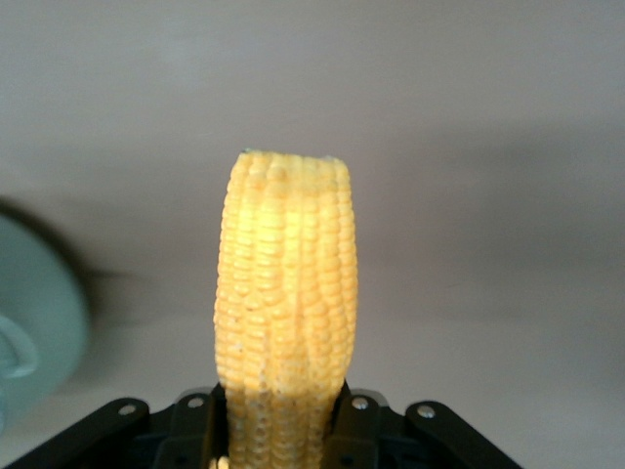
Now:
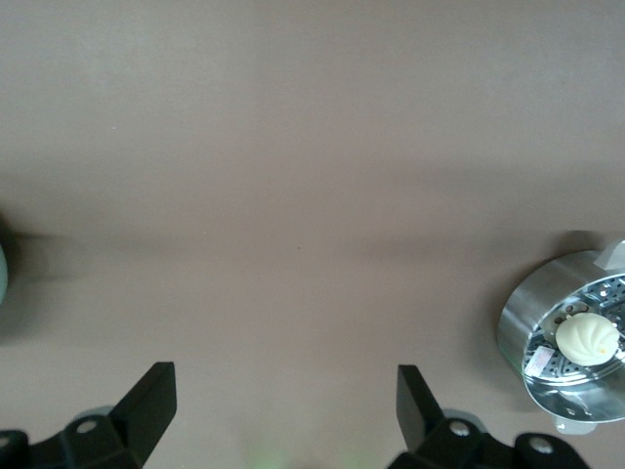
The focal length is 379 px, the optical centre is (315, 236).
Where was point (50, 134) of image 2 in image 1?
[121, 144]
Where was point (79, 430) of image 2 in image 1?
on the gripper
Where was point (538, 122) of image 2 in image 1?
out of view
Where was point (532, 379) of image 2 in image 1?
out of view
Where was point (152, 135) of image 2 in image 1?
[252, 137]
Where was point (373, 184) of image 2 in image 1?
[572, 191]
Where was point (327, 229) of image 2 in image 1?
[495, 257]
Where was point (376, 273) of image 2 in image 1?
[561, 315]
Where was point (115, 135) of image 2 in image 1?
[203, 140]
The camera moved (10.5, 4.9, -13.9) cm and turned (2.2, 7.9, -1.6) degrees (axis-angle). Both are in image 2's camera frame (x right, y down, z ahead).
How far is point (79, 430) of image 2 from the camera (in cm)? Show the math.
In image 1: it moves with the camera, so can't triangulate
Depth ≈ 10.3 cm
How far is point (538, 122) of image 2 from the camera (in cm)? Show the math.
In image 1: out of view, so can't triangulate
Depth ≈ 47.7 cm
